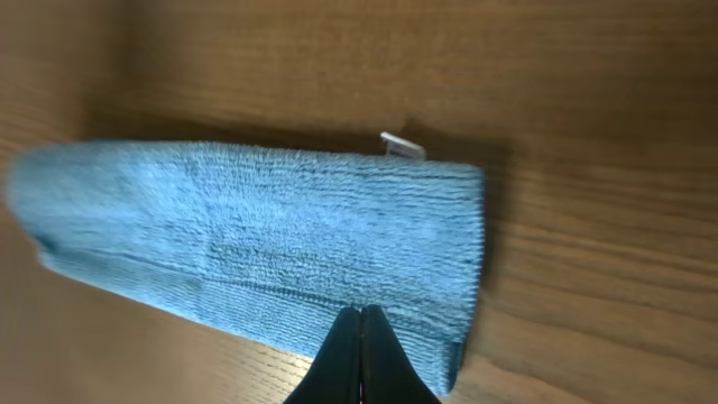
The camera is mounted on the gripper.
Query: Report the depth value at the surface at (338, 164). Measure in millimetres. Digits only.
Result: 166
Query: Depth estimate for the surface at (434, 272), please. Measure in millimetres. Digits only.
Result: 162
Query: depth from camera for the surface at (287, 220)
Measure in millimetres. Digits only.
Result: 186
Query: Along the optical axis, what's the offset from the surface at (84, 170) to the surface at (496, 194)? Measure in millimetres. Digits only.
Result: -60
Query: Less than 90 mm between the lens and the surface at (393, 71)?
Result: No.
